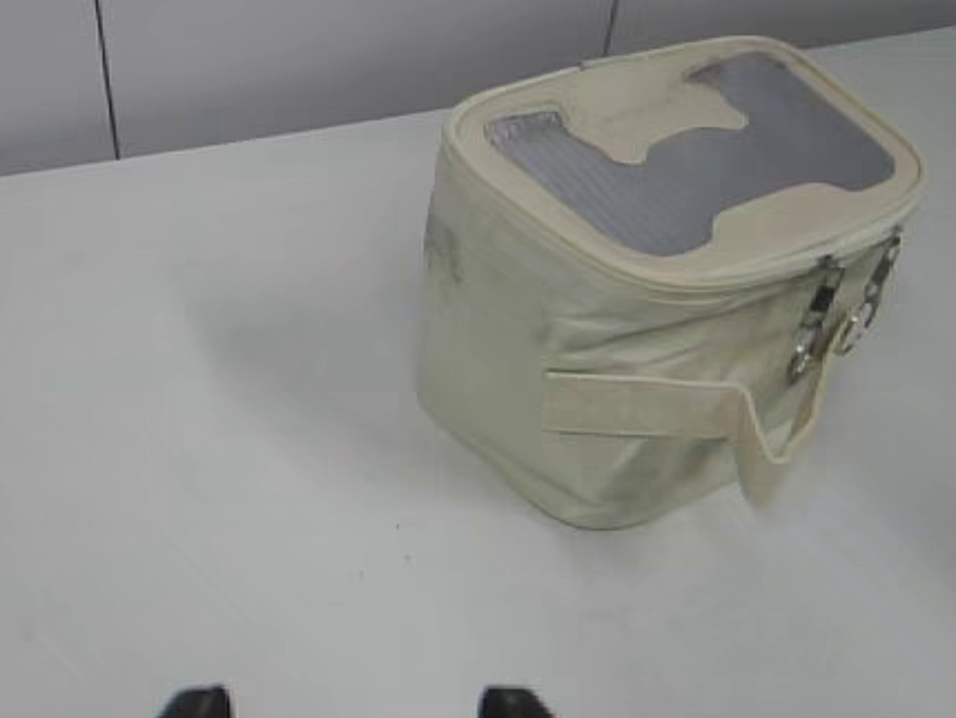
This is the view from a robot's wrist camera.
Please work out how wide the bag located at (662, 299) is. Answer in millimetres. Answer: 177
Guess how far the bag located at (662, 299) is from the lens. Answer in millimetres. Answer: 381
